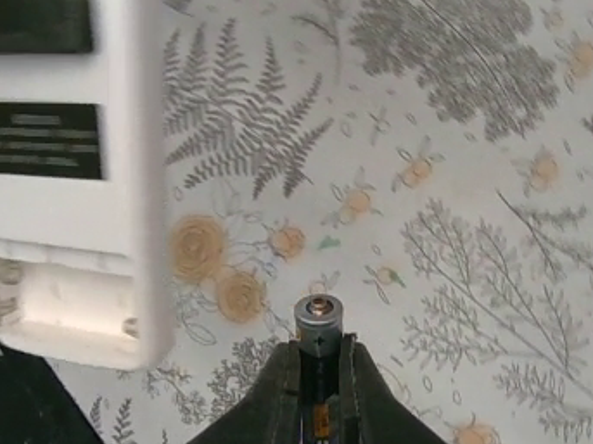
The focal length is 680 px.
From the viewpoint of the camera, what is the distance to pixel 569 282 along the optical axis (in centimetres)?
30.5

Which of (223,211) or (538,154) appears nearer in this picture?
(538,154)

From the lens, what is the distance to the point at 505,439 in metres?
0.299

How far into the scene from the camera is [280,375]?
11.9 cm

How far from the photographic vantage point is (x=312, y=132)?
37.5cm

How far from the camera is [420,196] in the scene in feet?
1.125

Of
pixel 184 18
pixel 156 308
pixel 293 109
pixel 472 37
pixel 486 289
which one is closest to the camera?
pixel 156 308

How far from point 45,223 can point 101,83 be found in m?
0.038

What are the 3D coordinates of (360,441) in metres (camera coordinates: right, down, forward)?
(0.009, 0.029, 0.088)

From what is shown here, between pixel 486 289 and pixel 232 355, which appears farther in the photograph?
pixel 232 355

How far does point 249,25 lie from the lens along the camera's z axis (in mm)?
408

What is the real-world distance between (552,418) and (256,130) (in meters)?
0.217

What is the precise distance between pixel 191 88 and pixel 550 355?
0.828 feet

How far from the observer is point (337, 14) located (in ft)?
1.269

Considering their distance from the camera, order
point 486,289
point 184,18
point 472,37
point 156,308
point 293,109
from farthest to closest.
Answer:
point 184,18, point 293,109, point 472,37, point 486,289, point 156,308

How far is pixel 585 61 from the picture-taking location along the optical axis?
1.075 feet

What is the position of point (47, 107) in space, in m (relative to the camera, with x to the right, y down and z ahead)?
(-0.055, -0.025, 0.156)

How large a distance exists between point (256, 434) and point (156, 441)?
0.981 ft

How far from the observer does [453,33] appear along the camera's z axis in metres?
0.357

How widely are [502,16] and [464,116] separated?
0.184 feet

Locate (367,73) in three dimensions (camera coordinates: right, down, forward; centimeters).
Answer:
(3.8, -8.0, 37.1)

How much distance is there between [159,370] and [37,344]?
205 millimetres
